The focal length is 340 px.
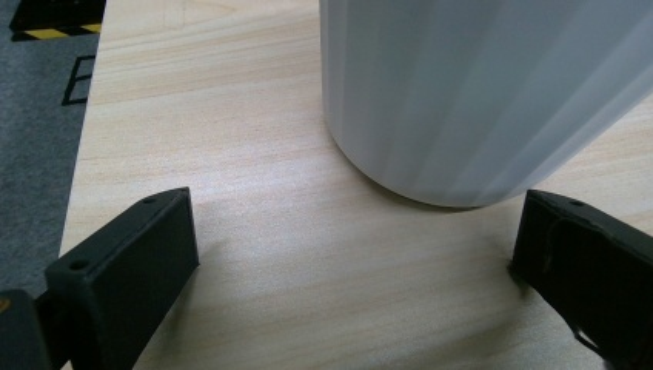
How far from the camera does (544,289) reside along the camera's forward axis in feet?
0.256

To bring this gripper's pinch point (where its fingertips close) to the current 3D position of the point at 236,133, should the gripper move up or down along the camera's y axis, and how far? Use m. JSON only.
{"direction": "up", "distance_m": 0.026}

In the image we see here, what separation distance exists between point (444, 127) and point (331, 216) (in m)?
0.048

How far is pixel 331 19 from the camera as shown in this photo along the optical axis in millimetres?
73

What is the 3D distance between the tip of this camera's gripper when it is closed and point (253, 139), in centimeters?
4.4

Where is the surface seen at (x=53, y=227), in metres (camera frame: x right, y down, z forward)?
(-0.563, 0.087, 0.682)

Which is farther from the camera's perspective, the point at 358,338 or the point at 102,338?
the point at 358,338

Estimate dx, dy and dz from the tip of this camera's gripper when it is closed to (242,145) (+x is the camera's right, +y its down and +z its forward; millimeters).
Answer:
(-40, -22, 6)

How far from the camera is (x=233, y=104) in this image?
129 millimetres

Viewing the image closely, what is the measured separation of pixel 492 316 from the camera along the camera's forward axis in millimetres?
92

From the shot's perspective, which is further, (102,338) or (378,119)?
(378,119)

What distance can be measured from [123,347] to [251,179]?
6.2 cm

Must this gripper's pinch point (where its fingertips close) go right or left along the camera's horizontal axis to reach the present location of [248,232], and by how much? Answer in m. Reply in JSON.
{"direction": "left", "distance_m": 0.034}

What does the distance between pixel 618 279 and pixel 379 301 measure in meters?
0.053

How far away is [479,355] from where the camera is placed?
3.44 inches

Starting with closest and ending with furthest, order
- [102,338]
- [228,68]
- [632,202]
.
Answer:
1. [102,338]
2. [632,202]
3. [228,68]

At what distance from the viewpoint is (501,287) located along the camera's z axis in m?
0.096

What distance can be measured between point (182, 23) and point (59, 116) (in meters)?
0.897

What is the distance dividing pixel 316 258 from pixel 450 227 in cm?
4.3

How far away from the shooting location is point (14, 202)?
711mm

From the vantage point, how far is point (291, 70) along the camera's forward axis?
0.453 feet

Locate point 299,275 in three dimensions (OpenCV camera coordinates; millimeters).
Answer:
(-8, 26, 98)

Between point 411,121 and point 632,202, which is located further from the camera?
point 632,202

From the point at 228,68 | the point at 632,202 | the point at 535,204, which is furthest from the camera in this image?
the point at 228,68

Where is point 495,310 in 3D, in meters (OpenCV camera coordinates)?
(0.047, 0.035, 0.093)

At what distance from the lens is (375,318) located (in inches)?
3.63
